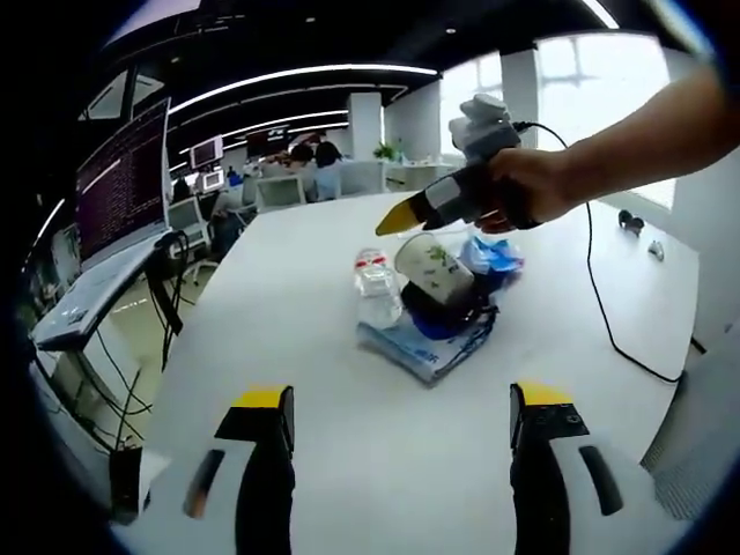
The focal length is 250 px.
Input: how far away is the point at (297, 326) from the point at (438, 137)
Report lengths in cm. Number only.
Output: 499.7
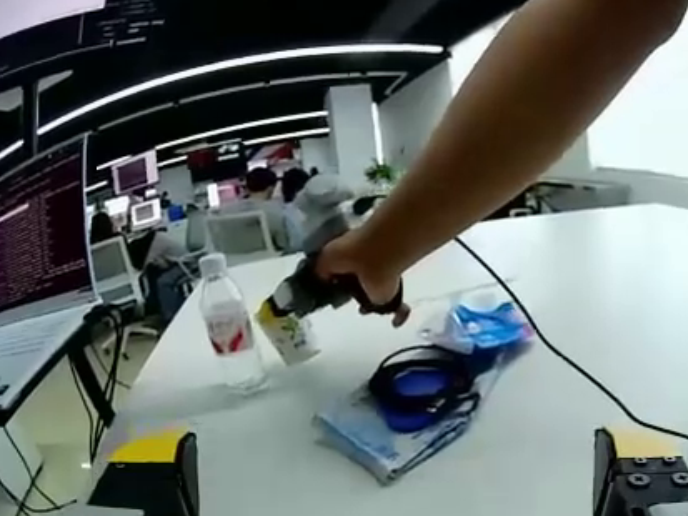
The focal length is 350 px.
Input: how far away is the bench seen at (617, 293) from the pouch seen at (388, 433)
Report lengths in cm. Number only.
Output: 50.7
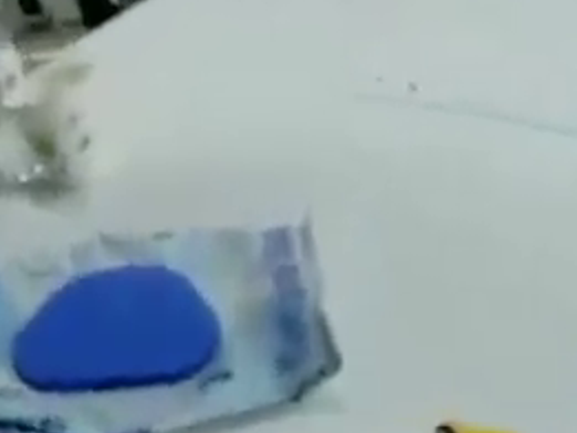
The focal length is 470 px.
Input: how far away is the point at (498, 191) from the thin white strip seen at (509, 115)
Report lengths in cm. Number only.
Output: 10.3
